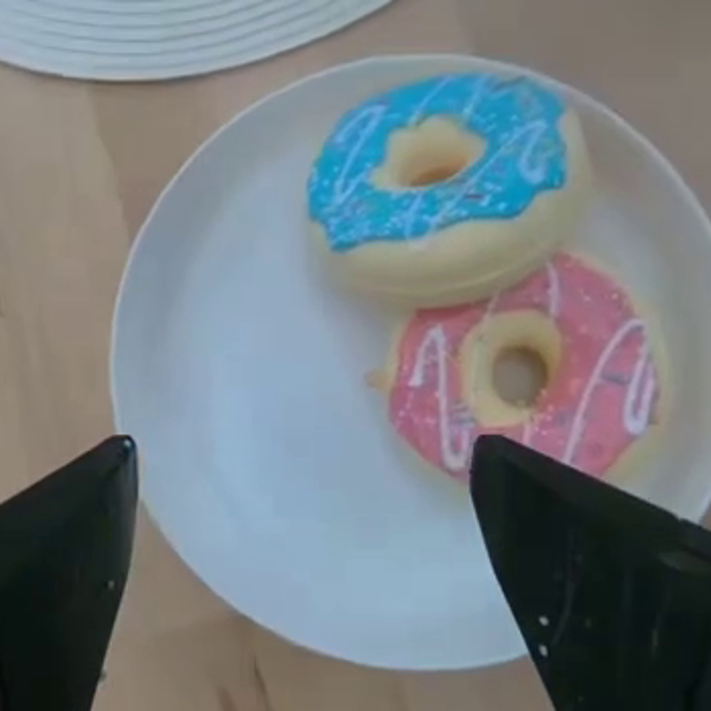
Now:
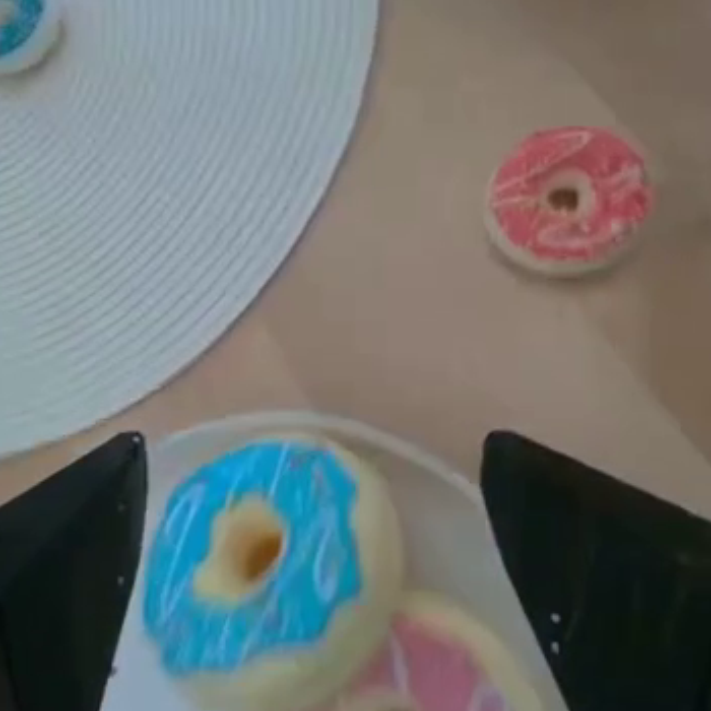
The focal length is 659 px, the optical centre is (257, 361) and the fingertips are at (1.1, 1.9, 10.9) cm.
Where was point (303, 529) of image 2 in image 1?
[508, 133]
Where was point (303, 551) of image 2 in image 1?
[509, 147]
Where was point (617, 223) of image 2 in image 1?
out of view
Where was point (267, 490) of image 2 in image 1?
[461, 109]
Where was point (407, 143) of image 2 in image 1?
out of view
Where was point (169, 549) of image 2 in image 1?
[342, 154]
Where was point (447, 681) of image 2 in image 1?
[597, 310]
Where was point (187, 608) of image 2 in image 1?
[364, 197]
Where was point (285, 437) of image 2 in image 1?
[481, 69]
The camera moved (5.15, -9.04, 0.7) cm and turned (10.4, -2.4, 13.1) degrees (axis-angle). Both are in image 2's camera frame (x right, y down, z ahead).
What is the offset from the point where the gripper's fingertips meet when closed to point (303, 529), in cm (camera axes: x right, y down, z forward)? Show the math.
Same point in image 1: (508, 133)
Lens distortion: small
Without the rotation = (508, 133) rotated by (-10.4, 2.4, -13.1) degrees = (483, 206)
Parallax in y = 206 − 529 = -323 px
Pixels from centre = 206 − 361 = -155 px
Depth = (focal length × move down − pixels from centre × move ahead) ÷ parallax = (659 × (-9.04) − (-155) × 0.7) ÷ (-323) = (-5957.36 − (-108.5)) ÷ (-323) = -5848.86 ÷ (-323) = 18.1 cm
Right of the camera = (x − centre x) × depth ÷ focal length = (303 − 257) × 18.1 ÷ 659 = 1.3 cm
Down from the camera = (y − centre y) × depth ÷ focal length = (529 − 361) × 18.1 ÷ 659 = 4.6 cm
From the fingertips = (right, down, depth) − fingertips = (1.3, 4.6, 18.1) − (1.1, 1.9, 10.9) = (0.2, 2.7, 7.2) cm
Between the fingers? no
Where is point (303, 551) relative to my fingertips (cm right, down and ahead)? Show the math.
Same point in image 1: (509, 147)
Lens distortion: small
Without the rotation = (509, 147) rotated by (-10.4, 2.4, -13.1) degrees = (488, 218)
Parallax in y = 218 − 551 = -333 px
Pixels from centre = 218 − 361 = -143 px
Depth = (focal length × move down − pixels from centre × move ahead) ÷ parallax = (659 × (-9.04) − (-143) × 0.7) ÷ (-333) = (-5957.36 − (-100.1)) ÷ (-333) = -5857.26 ÷ (-333) = 17.6 cm
Right of the camera = (x − centre x) × depth ÷ focal length = (303 − 257) × 17.6 ÷ 659 = 1.2 cm
Down from the camera = (y − centre y) × depth ÷ focal length = (551 − 361) × 17.6 ÷ 659 = 5.1 cm
From the fingertips = (right, down, depth) − fingertips = (1.2, 5.1, 17.6) − (1.1, 1.9, 10.9) = (0.1, 3.2, 6.7) cm
Between the fingers? no
